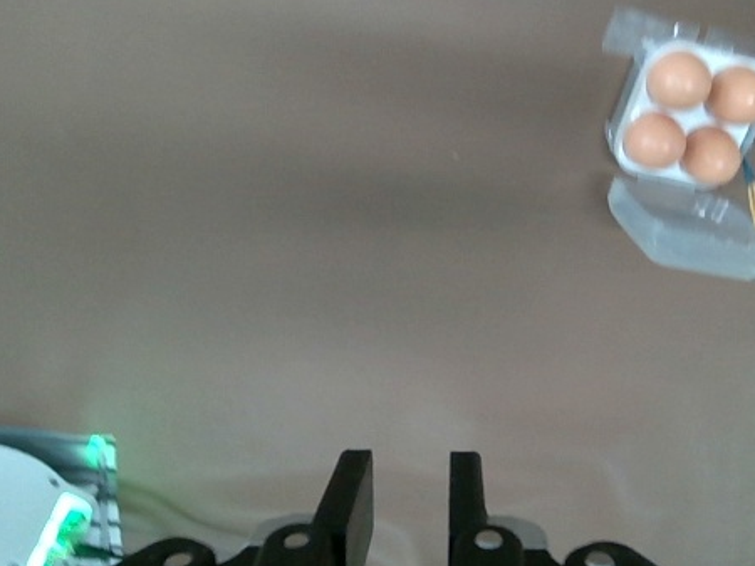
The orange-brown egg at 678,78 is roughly 5 centimetres across.
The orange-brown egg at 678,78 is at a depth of 45 centimetres.
